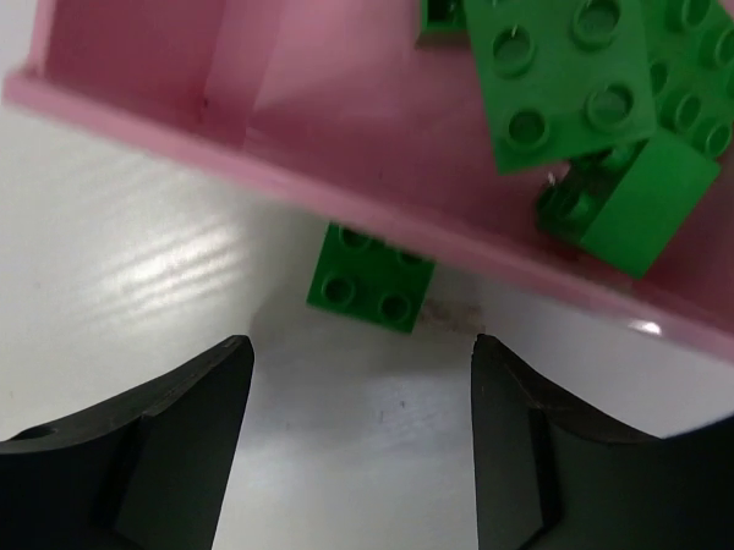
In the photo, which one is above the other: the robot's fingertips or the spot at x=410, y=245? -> The spot at x=410, y=245.
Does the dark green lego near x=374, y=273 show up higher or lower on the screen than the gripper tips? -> Higher.
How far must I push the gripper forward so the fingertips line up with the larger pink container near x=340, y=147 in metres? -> 0.038 m.
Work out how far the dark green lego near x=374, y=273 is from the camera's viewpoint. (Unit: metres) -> 0.130 m.
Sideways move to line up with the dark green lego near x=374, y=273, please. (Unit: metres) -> Right: 0.009 m.
